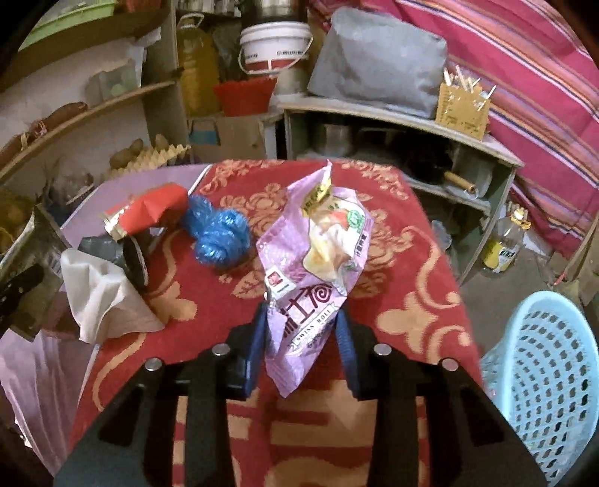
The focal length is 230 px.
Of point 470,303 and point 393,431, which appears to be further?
point 470,303

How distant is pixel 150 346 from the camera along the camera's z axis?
0.150 meters

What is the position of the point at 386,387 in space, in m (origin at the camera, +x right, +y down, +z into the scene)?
(0.026, 0.044, 0.058)

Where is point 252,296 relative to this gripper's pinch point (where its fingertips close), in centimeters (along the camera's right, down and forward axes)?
(-4.3, 0.7, 6.3)

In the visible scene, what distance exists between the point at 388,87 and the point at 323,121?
0.270m

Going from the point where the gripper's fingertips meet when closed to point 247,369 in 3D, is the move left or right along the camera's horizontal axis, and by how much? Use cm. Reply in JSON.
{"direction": "left", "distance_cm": 1.9}

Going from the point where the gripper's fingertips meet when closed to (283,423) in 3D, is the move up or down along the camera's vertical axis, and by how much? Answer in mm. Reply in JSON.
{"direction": "down", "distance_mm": 76}

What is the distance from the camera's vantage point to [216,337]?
16.1 cm

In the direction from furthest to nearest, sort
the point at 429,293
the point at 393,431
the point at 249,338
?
the point at 429,293
the point at 249,338
the point at 393,431

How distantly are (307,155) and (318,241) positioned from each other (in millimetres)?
745

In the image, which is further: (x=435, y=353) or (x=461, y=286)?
(x=461, y=286)

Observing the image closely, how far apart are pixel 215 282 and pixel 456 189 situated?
730 mm

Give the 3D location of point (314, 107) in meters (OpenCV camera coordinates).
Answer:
(0.042, -0.412, 0.597)

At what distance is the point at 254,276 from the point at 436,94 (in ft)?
2.313

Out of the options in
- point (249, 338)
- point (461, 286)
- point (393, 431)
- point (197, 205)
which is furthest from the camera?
point (461, 286)

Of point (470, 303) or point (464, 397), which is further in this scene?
point (470, 303)

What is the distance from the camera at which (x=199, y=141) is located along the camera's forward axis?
704 mm

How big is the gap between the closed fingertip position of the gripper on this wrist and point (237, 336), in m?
0.051

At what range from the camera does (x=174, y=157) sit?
660mm

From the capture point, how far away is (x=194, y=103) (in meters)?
0.703

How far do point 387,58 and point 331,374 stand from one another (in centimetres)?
75.9

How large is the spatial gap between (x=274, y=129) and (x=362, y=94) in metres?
0.313

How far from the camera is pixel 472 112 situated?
1.357 ft

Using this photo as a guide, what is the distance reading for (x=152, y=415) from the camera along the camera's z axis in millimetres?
41

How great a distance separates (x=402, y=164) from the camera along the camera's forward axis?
68.9 centimetres

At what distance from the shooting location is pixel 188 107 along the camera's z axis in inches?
27.14

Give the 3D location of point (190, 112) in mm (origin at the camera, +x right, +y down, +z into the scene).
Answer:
(-422, -512, 706)
